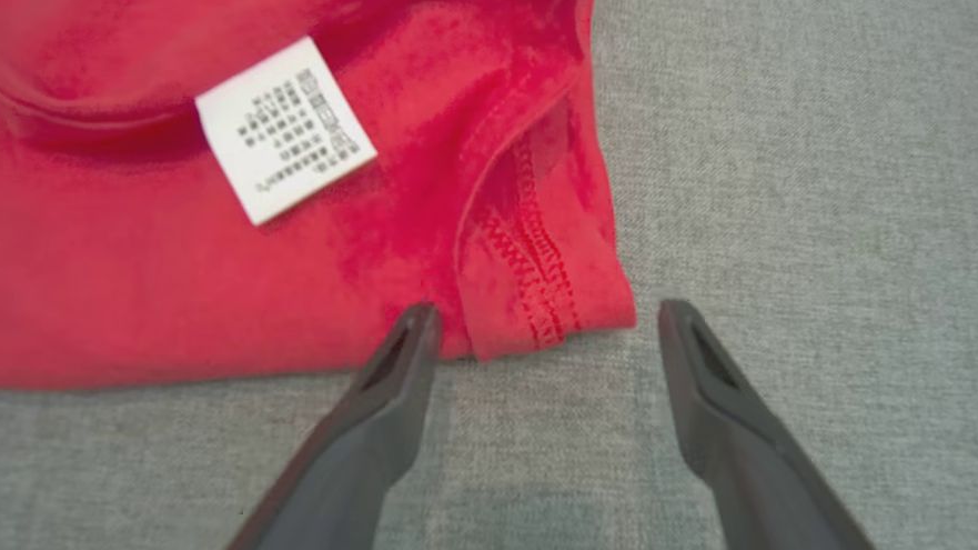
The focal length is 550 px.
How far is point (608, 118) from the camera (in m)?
0.144
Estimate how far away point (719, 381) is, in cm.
8.5
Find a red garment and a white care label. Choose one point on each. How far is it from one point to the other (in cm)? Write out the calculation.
Red garment: pixel (46, 259), depth: about 11.0 cm
White care label: pixel (283, 128), depth: about 10.2 cm
Gap in the image plane: about 5.9 cm
Depth gap = 11.0 - 10.2 = 0.8 cm
Distance = sqrt(gap in the image plane^2 + depth gap^2) = sqrt(5.9^2 + 0.8^2) = 6.0 cm
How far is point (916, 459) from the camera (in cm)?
12.7
